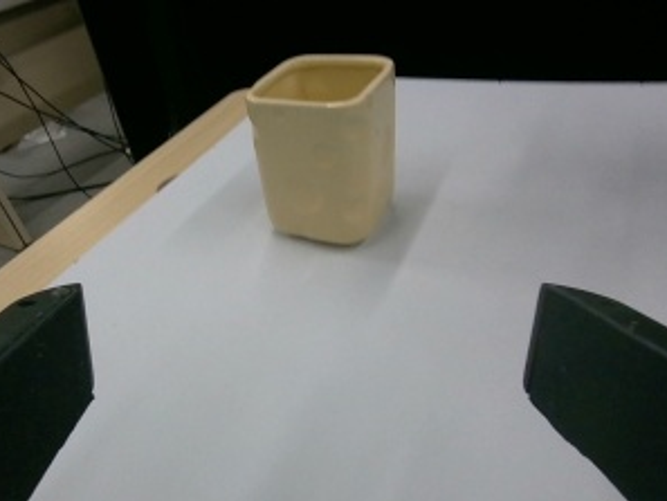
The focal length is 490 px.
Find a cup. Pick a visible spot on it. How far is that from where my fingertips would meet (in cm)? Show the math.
Where the fingertips would meet: at (311, 302), depth ≈ 11.4 cm
Cup: at (324, 144), depth ≈ 30.1 cm
Ahead = object depth - fingertip depth = 30.1 - 11.4 = 18.7 cm
Right of the fingertips ≈ 2.4 cm
Down from the fingertips ≈ -8.5 cm
Total distance = √(ahead² + right² + down²) = √(18.7² + 2.4² + (-8.5)²) = 20.7 cm
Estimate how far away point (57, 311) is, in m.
0.075
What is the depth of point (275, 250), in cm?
36.9
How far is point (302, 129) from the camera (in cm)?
30.1
